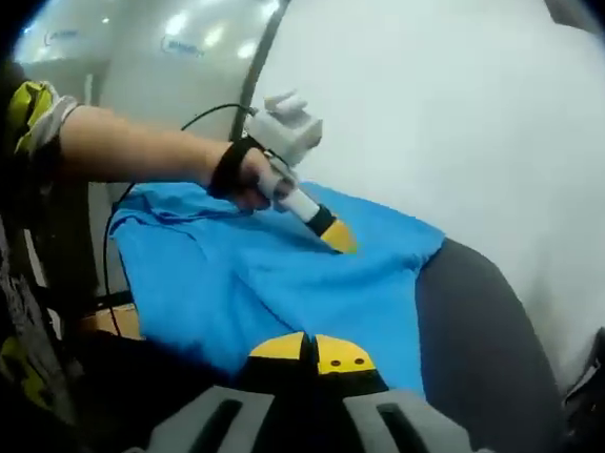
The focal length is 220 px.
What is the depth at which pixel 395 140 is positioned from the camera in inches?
25.73

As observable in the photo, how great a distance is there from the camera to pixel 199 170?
23.1 centimetres

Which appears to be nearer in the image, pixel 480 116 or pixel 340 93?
pixel 480 116

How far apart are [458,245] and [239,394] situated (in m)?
0.652

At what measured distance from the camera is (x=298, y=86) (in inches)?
34.15

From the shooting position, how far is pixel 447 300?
0.198 m

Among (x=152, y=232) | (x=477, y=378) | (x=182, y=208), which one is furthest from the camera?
(x=182, y=208)

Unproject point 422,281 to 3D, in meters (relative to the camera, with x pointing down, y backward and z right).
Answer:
(0.066, -0.235, 0.144)

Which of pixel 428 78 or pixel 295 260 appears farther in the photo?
pixel 428 78

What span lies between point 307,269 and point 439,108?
692 millimetres

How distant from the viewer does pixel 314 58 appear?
0.796m

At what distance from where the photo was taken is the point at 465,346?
12.4 cm

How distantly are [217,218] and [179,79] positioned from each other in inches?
37.39

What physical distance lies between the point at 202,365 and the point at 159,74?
111.4 cm

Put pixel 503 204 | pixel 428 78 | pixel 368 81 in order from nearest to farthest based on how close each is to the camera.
pixel 503 204, pixel 428 78, pixel 368 81

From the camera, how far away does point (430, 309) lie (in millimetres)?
174

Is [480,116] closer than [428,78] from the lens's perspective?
Yes

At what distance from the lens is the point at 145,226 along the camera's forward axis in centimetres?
19.5

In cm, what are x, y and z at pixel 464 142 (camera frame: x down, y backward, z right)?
(-26.0, -50.7, 48.5)

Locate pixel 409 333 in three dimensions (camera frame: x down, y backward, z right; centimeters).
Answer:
(7.6, -13.2, 7.6)

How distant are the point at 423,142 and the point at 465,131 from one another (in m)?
0.149

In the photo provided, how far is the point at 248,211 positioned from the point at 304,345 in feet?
0.747

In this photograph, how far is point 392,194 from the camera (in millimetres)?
686
